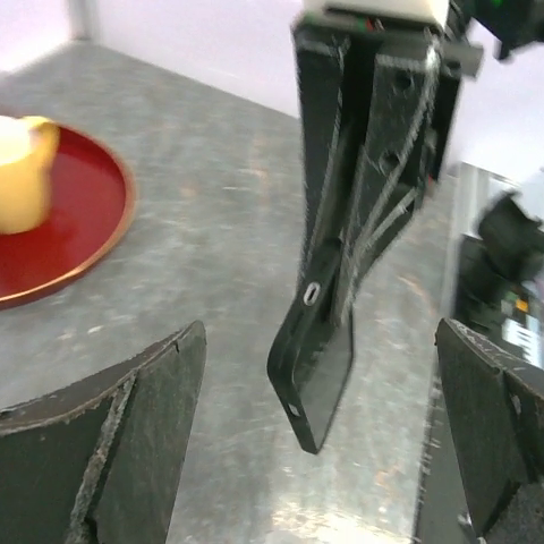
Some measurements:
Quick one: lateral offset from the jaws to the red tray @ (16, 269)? 32.0 centimeters to the left.
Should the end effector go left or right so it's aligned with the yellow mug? Left.
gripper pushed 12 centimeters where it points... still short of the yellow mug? Yes.
